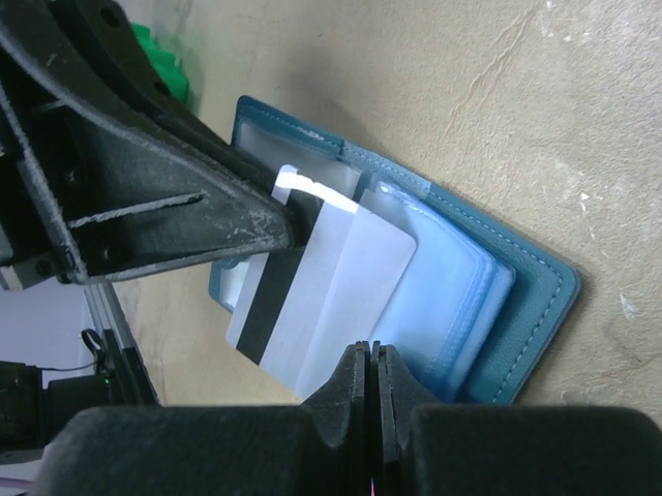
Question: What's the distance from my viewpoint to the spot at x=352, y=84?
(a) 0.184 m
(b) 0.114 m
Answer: (a)

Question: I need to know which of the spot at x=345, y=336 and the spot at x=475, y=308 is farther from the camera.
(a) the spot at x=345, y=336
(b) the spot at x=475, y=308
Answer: (a)

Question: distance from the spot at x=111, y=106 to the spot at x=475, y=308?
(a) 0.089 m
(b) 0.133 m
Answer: (b)

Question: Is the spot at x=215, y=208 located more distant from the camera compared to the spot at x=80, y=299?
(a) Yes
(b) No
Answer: (b)

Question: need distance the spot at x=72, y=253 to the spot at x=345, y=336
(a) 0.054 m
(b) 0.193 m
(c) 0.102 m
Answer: (c)

